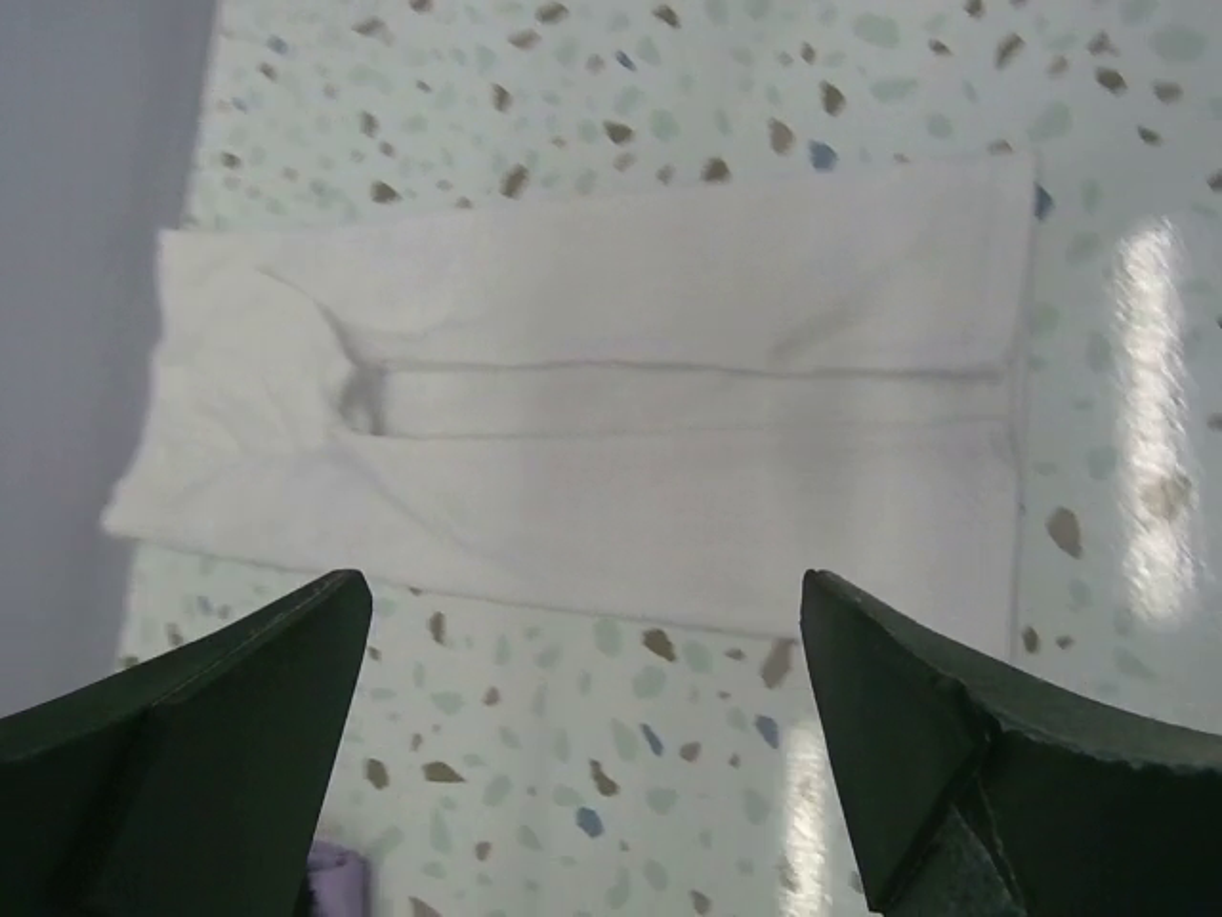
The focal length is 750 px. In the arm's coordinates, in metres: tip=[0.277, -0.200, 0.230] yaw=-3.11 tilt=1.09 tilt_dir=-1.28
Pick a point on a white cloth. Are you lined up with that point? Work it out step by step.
White cloth: at (655, 405)
Going straight down, the gripper lands at: (805, 597)
Error right in the picture: about -0.074 m
Error up in the picture: about 0.099 m
Picture right, in the arm's axes = (cos(yaw), sin(yaw)) = (cos(-3.11), sin(-3.11)) = (-1.000, -0.032)
Picture up, in the arm's axes = (-sin(yaw), cos(yaw)) = (0.032, -1.000)
Move = error right * picture right + error up * picture up = -0.074 * (-1.000, -0.032) + 0.099 * (0.032, -1.000) = (0.077, -0.097) m
Goal = tip + move = (0.277, -0.200) + (0.077, -0.097) = (0.354, -0.297) m
Length of the move = sqrt(0.077^2 + (-0.097)^2) = 0.124 m
Lined up (within 0.02 m)? 0.124 >= 0.02, so no
